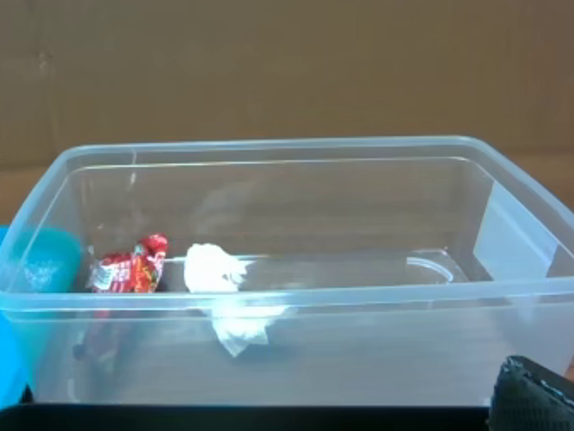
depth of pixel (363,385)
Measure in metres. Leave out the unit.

0.298

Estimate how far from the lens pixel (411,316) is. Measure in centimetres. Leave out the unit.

27.3

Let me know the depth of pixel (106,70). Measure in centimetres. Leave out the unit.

55.7

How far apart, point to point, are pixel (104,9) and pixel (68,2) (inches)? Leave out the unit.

1.4

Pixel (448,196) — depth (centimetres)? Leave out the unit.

44.1

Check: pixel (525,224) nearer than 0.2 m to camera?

nope

